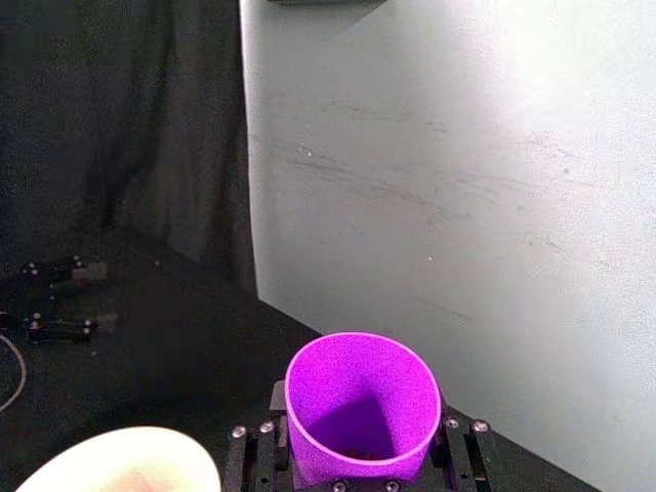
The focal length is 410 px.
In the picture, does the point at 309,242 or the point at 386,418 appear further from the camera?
the point at 309,242

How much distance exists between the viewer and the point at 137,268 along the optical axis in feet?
2.331

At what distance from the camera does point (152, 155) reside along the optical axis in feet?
2.927

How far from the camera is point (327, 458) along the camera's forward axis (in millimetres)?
119

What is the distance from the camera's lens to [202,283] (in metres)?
0.677

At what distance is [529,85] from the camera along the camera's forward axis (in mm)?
596

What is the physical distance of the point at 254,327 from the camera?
1.898 feet

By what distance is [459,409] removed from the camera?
2.709ft

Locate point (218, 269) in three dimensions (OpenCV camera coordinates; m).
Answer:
(-0.271, 0.056, 1.011)

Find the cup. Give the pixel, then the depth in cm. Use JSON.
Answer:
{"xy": [361, 405], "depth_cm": 16.4}

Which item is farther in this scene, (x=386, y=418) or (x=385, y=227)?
(x=385, y=227)

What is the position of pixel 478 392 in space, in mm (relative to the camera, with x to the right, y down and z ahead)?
(295, 285, 786)

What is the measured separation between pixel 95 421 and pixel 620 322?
715 mm

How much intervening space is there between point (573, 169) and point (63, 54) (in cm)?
89.6

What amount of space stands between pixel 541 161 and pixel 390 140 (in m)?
0.268

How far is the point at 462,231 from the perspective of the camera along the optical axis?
0.718 m

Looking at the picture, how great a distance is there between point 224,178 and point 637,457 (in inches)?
36.69

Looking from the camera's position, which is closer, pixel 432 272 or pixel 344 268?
pixel 432 272
